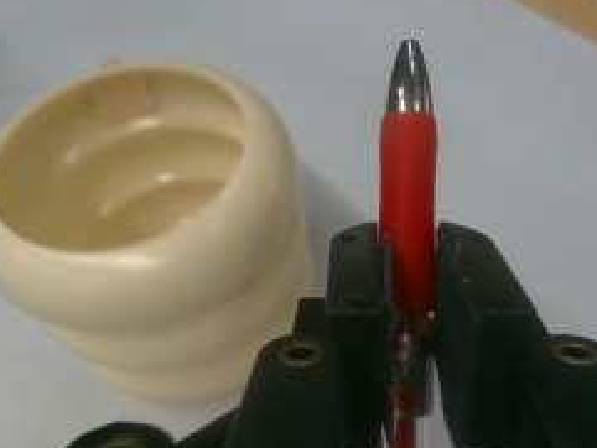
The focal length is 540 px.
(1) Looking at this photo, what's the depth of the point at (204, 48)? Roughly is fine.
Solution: Approximately 14 inches.
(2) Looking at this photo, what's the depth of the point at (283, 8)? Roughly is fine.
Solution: Approximately 15 inches.
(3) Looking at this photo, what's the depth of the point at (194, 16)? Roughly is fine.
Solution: Approximately 15 inches.
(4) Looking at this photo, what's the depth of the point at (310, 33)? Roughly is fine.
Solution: Approximately 14 inches.
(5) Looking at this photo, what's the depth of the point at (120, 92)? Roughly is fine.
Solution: Approximately 8 inches.
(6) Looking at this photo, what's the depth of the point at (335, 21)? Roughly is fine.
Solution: Approximately 14 inches.
